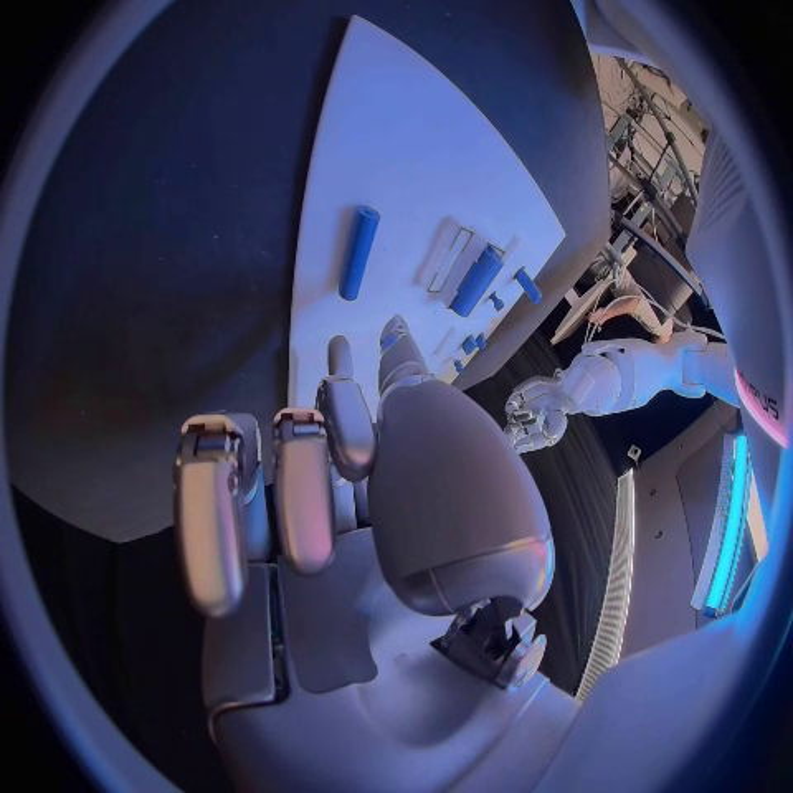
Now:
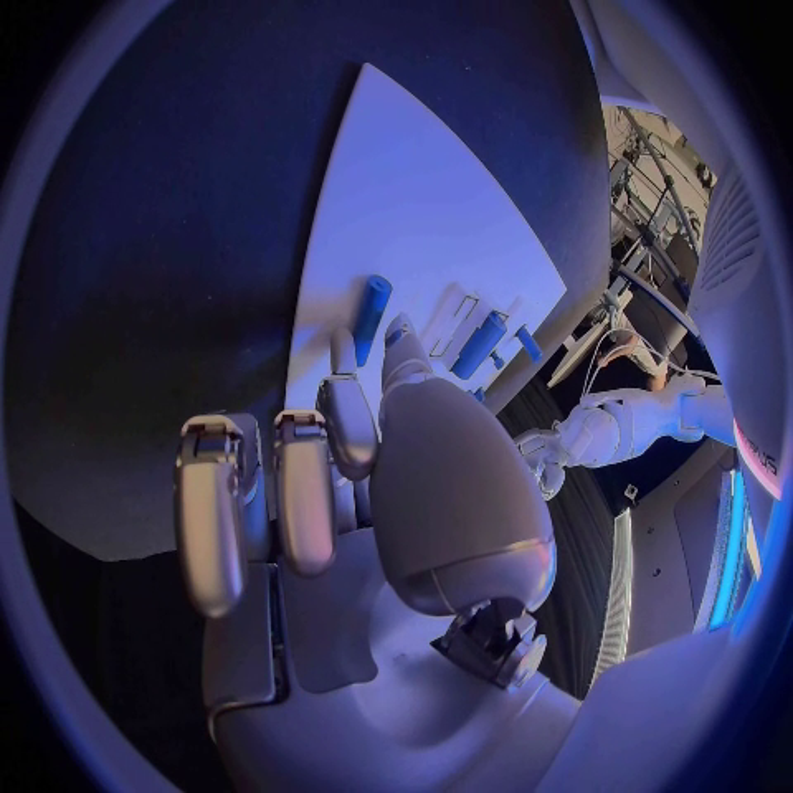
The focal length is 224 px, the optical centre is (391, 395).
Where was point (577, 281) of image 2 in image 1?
[576, 227]
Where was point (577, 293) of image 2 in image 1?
[577, 240]
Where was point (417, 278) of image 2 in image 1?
[412, 211]
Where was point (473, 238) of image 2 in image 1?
[466, 174]
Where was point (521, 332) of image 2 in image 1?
[520, 275]
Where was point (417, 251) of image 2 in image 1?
[411, 185]
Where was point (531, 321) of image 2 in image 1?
[530, 264]
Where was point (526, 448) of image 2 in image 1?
[527, 395]
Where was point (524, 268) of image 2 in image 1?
[520, 207]
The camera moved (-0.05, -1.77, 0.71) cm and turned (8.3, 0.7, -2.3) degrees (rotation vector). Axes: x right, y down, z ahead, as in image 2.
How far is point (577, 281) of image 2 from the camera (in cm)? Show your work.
Same point in image 1: (576, 227)
Lens distortion: too large to triangulate
Depth: about 29.9 cm
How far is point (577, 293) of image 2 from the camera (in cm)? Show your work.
Same point in image 1: (577, 240)
Lens distortion: too large to triangulate
Depth: about 33.7 cm
